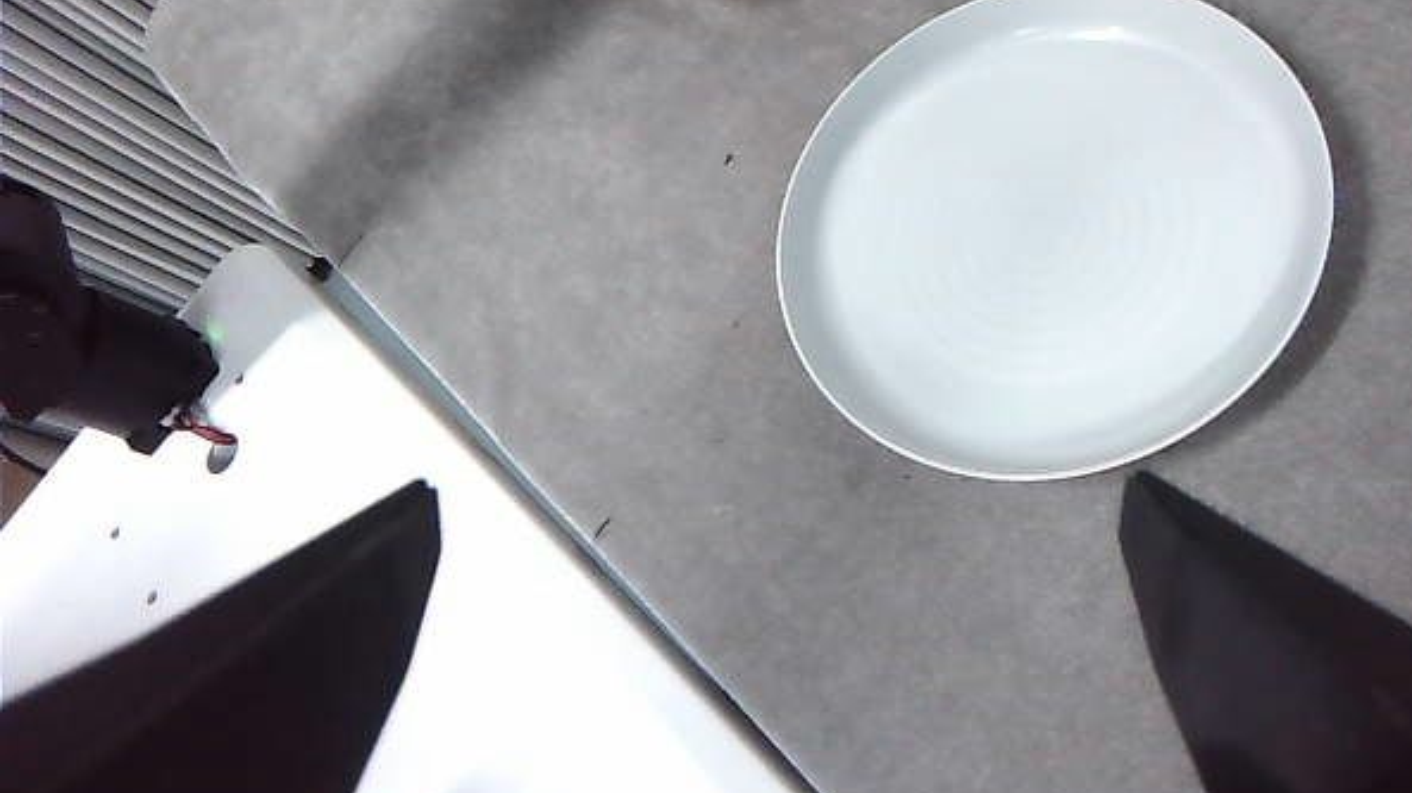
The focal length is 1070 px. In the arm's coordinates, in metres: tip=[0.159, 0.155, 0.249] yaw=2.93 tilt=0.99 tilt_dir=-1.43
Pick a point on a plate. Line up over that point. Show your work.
Plate: at (1056, 229)
Going straight down, the gripper lands at: (1158, 738)
Gap right in the image: about -0.005 m
Gap up in the image: about 0.158 m
Image right, in the arm's axes = (cos(yaw), sin(yaw)) = (cos(2.93), sin(2.93)) = (-0.978, 0.210)
Image up, in the arm's axes = (-sin(yaw), cos(yaw)) = (-0.210, -0.978)
Move = gap right * image right + gap up * image up = -0.005 * (-0.978, 0.210) + 0.158 * (-0.210, -0.978) = (-0.028, -0.156) m
Goal = tip + move = (0.159, 0.155) + (-0.028, -0.156) = (0.131, -0.001) m
Distance to move = sqrt((-0.028)^2 + (-0.156)^2) = 0.158 m
Lined up already (within 0.02 m)? 0.158 >= 0.02, so no
